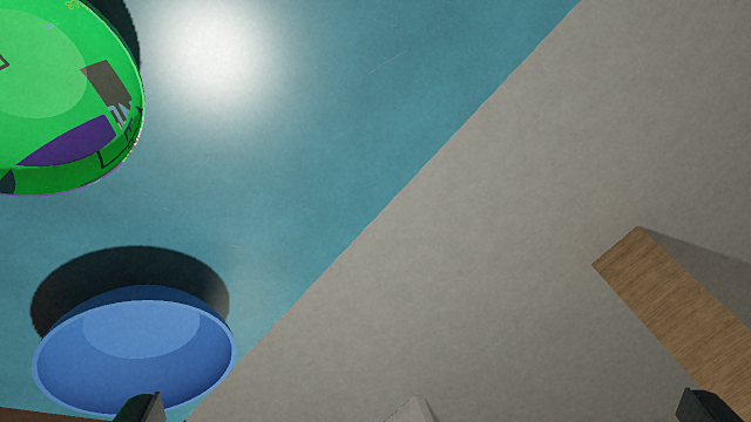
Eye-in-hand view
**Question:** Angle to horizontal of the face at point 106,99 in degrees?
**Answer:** 29

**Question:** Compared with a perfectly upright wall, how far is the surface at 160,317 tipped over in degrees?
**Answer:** 90

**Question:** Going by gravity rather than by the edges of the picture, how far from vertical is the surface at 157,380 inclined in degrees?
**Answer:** 36

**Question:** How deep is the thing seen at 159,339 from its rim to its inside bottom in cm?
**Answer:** 3.9

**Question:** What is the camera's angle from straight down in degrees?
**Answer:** 43

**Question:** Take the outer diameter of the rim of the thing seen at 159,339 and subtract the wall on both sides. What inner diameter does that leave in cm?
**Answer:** 13.6

